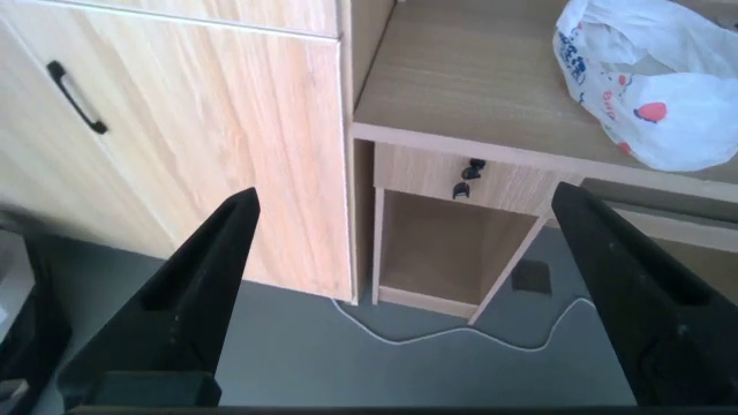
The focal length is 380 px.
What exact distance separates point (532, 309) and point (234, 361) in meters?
0.800

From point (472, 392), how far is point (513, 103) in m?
0.720

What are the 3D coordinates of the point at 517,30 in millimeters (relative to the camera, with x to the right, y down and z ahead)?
(242, -301, 610)

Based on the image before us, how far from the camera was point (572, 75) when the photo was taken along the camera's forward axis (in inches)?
19.31

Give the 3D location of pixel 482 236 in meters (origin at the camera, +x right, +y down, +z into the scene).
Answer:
(0.307, 0.055, 1.012)

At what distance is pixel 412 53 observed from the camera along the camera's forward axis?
0.567 meters

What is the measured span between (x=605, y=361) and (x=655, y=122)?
81.4cm

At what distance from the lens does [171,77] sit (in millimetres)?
484

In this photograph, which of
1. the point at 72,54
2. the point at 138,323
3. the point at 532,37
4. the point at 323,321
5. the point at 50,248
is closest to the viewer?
the point at 138,323

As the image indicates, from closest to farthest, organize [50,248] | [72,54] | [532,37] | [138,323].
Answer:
[138,323], [72,54], [532,37], [50,248]

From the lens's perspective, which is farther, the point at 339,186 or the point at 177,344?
the point at 339,186

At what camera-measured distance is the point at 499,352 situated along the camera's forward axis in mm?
982

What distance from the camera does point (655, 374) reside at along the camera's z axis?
8.3cm

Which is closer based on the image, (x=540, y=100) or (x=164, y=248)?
(x=540, y=100)

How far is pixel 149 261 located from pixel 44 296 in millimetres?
251

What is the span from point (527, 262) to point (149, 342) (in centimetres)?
116.6

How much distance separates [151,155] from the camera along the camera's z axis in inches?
24.60

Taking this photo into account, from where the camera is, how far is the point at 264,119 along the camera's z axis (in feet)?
1.667

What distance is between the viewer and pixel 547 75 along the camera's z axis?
54.3 cm

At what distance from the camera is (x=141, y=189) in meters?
0.719

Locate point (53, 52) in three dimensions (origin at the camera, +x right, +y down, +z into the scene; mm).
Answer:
(-407, -214, 492)

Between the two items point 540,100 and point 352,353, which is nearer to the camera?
point 540,100

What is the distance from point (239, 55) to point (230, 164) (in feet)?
0.680
